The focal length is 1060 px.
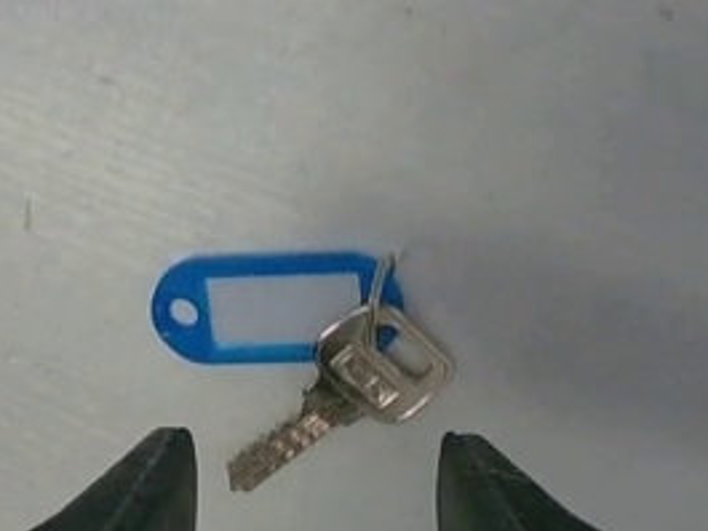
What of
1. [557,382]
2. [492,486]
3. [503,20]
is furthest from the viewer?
[557,382]

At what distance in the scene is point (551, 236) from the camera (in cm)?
19.5

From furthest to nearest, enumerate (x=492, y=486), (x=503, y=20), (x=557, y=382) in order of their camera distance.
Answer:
(x=557, y=382) > (x=503, y=20) > (x=492, y=486)

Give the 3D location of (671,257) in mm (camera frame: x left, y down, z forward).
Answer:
(-58, -1, 194)

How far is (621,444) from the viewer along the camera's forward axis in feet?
0.679

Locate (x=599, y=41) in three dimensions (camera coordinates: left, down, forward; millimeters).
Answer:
(-42, -38, 184)

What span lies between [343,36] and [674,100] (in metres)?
0.059

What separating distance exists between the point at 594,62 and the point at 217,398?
0.318ft

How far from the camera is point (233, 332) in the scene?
20.6 centimetres

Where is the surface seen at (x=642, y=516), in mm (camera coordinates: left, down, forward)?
(-58, 51, 212)

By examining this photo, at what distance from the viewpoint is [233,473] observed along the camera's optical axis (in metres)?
0.217

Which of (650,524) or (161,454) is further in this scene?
(650,524)

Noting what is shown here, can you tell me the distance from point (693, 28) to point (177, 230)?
9.9cm

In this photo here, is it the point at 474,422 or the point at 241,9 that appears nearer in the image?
the point at 241,9

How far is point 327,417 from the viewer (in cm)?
20.9

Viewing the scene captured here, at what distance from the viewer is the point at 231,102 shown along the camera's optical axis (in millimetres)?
193

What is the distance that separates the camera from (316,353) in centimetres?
20.5

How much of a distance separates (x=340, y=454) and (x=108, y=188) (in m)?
0.071

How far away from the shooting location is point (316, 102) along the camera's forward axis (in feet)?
0.628

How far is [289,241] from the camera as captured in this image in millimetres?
200

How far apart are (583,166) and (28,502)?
0.445 ft

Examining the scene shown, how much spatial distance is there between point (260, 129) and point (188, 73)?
1.6 centimetres

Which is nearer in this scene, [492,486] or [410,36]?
[492,486]
